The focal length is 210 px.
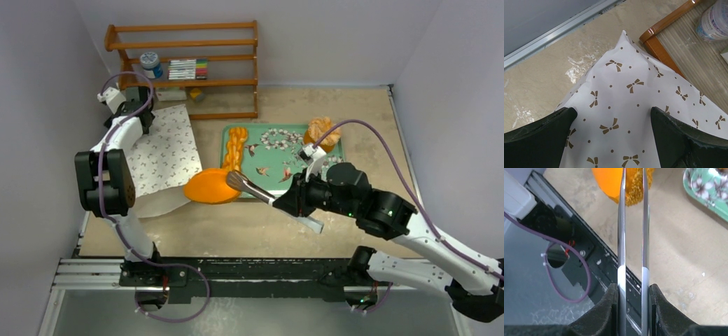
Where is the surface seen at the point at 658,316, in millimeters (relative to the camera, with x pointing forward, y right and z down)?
(85, 18, 27)

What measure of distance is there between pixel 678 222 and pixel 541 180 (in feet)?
1.58

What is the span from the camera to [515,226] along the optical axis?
2.382 ft

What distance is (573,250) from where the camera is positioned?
1.707 feet

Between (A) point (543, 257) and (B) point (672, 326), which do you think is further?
(A) point (543, 257)

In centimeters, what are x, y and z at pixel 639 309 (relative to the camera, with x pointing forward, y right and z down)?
(41.6, 4.8, 11.8)

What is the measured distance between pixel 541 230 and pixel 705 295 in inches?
14.11

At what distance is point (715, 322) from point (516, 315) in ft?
1.85

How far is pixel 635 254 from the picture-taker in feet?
1.47

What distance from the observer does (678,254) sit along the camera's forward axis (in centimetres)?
39.2

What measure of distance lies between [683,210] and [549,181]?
449 millimetres

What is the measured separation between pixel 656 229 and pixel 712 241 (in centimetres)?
11.8

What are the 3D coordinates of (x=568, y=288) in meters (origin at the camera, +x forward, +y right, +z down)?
(0.534, -0.118, 0.093)

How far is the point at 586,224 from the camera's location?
0.56 m

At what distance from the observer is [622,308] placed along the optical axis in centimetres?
11.7

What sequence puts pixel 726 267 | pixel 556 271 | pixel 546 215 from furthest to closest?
pixel 556 271 → pixel 546 215 → pixel 726 267

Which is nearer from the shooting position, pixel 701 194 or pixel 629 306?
pixel 701 194

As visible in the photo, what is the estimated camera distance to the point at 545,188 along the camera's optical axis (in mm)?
668

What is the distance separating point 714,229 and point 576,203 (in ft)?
1.21

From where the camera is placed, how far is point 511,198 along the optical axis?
40.1cm

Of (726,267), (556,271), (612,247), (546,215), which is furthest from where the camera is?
(556,271)

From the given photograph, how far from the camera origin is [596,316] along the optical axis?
88mm

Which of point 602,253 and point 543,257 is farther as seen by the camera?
point 543,257
